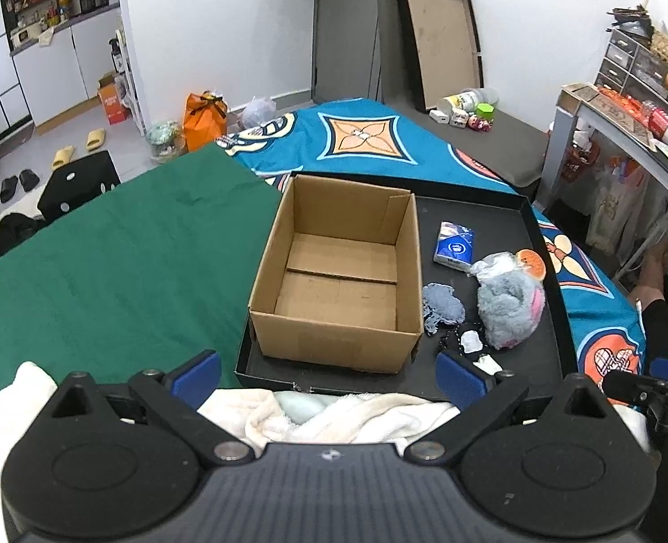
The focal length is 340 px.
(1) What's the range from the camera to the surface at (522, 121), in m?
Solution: About 0.871 m.
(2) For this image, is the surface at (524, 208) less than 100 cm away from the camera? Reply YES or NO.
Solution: YES.
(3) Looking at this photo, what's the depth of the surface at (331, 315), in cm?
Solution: About 37.0 cm.
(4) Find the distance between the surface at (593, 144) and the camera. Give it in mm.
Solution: About 646 mm.
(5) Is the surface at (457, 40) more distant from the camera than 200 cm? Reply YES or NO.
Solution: NO.
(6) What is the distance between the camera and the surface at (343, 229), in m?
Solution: About 0.429 m.
